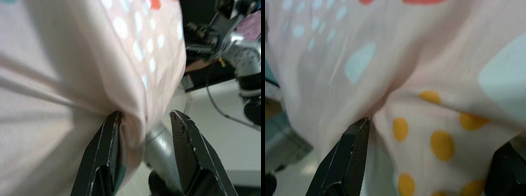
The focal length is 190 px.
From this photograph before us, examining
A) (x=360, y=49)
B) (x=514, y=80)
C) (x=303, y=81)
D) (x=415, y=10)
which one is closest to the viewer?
(x=514, y=80)

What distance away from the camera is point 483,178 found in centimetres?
7.5

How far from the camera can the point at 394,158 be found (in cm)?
9.0

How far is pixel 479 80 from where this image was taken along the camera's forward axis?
0.068 m

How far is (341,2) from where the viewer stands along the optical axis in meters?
0.140

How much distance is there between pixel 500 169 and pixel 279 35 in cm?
20.9

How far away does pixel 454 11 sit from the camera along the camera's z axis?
3.10 inches

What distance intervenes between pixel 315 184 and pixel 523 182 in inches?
2.82

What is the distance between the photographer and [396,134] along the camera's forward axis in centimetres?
8.9

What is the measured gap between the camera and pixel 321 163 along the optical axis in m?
0.073

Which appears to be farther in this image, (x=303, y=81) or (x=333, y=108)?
(x=303, y=81)

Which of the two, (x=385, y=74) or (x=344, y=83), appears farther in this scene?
(x=344, y=83)

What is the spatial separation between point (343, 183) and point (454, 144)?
0.143 feet

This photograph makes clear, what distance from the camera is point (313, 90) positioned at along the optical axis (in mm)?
140

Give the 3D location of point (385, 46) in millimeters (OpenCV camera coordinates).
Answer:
(-5, -25, 95)

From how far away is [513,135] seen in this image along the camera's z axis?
6.8 centimetres

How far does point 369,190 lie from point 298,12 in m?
0.164

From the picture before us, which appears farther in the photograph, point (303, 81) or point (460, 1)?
point (303, 81)

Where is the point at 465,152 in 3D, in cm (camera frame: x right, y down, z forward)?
(2.7, 2.1, 7.2)

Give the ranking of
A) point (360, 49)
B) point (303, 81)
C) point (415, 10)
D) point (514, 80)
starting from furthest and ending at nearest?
1. point (303, 81)
2. point (360, 49)
3. point (415, 10)
4. point (514, 80)

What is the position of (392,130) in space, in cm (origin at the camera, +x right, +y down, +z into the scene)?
(-0.1, 1.6, 9.2)

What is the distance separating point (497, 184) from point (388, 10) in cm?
9.5

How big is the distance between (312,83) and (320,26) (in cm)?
4.6
